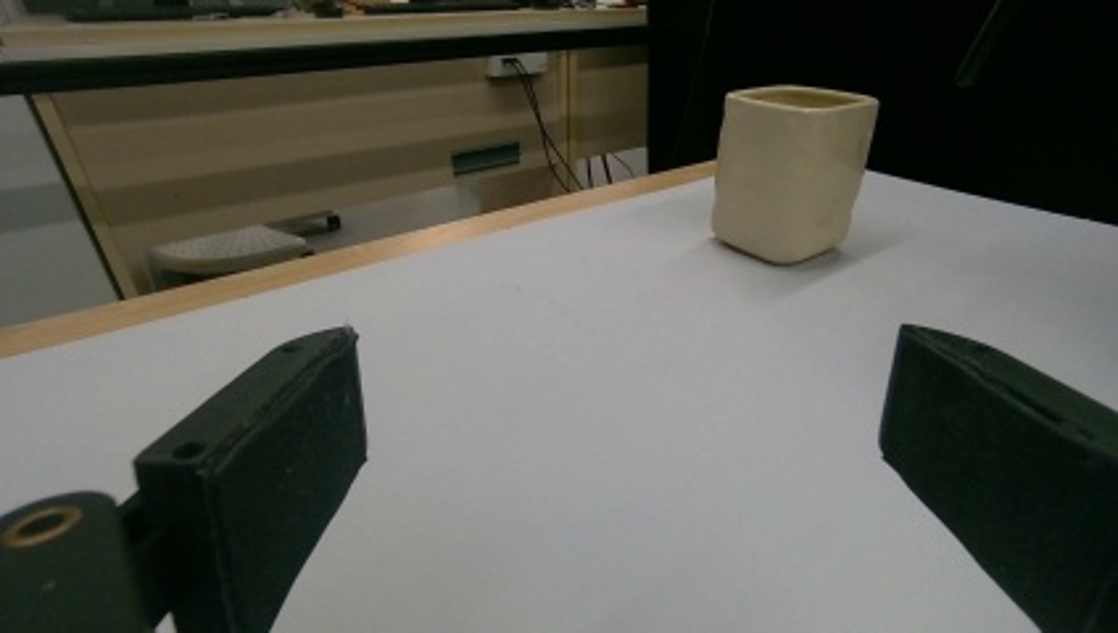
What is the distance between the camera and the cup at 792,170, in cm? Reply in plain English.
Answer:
The cup at 792,170 has a depth from the camera of 36.6 cm.
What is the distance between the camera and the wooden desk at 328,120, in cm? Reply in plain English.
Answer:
The wooden desk at 328,120 has a depth from the camera of 130.8 cm.
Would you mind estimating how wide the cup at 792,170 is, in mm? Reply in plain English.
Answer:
Width-wise, the cup at 792,170 comes in at 98 mm.
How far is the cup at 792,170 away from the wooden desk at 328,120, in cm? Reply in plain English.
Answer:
The estimated distance from the wooden desk at 328,120 to the cup at 792,170 is 121.6 cm.
